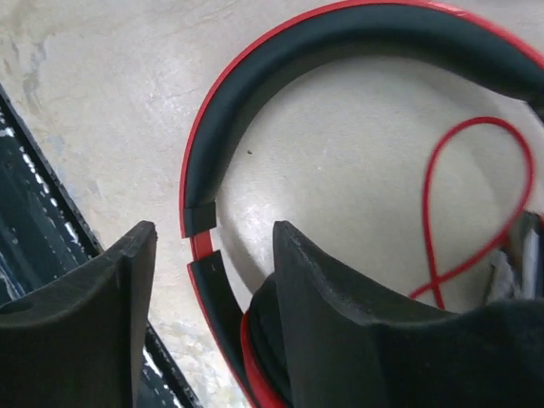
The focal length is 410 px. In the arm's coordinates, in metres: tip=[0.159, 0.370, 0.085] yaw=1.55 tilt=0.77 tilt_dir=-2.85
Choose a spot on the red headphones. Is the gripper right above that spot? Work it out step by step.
Red headphones: at (419, 28)
Where the gripper would land: (257, 190)
Offset right in the image: about 0.069 m
Offset up in the image: about 0.073 m
Image right, in the arm's axes = (cos(yaw), sin(yaw)) = (cos(1.55), sin(1.55)) = (0.021, 1.000)
Image up, in the arm's axes = (-sin(yaw), cos(yaw)) = (-1.000, 0.021)
Move = offset right * image right + offset up * image up = 0.069 * (0.021, 1.000) + 0.073 * (-1.000, 0.021) = (-0.072, 0.071) m
New position = tip + move = (0.159, 0.370) + (-0.072, 0.071) = (0.087, 0.441) m
Distance to move = sqrt((-0.072)^2 + 0.071^2) = 0.101 m
Lined up (within 0.02 m)? 0.101 >= 0.02, so no
